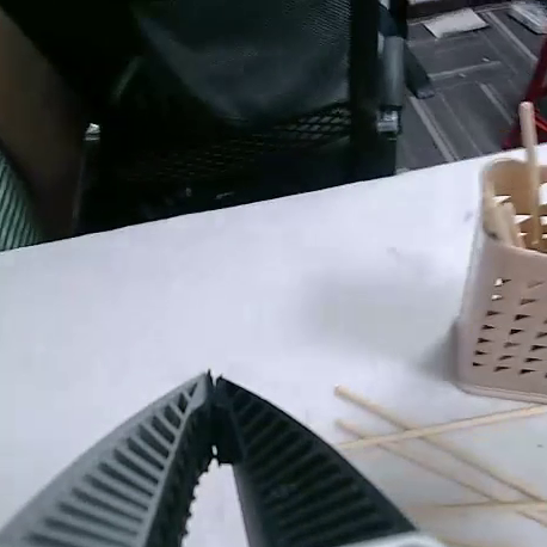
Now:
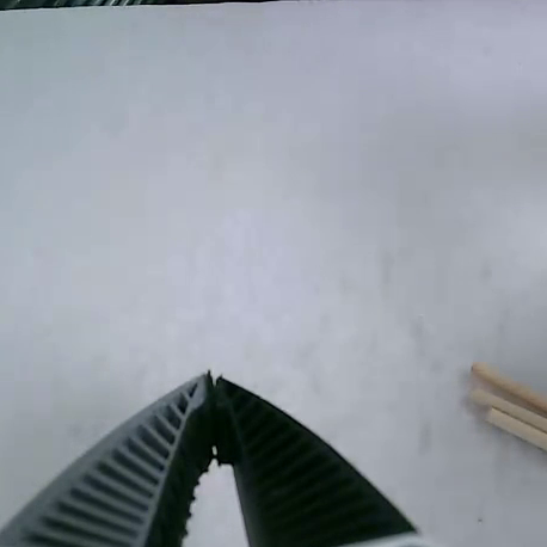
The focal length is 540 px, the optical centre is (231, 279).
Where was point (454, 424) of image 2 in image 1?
hidden
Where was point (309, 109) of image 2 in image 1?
[165, 315]
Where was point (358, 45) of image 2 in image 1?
[185, 256]
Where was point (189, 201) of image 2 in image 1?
[102, 411]
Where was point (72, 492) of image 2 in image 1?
on the gripper
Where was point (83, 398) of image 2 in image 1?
out of view
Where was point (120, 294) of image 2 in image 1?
hidden
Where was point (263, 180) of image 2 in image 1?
[148, 380]
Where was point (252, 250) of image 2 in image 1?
hidden
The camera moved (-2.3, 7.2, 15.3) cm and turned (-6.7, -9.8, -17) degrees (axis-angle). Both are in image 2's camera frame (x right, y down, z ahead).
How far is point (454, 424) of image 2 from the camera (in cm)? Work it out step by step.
Same point in image 1: hidden, so can't triangulate
Estimated depth: about 20.5 cm
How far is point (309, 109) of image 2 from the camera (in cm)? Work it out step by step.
Same point in image 1: (165, 315)
Lens distortion: small
Corrected for the turn = (165, 315) rotated by (6.7, 9.8, 17) degrees = (258, 245)
Shift in y = 245 - 109 = 136 px
Pixels from centre = 245 - 279 = -34 px
Depth = (focal length * move down - pixels from centre * move ahead) / shift = (540 * 7.2 - (-34) * 15.3) / 136 = (3888 - (-520.2)) / 136 = 4408.2 / 136 = 32.4 cm
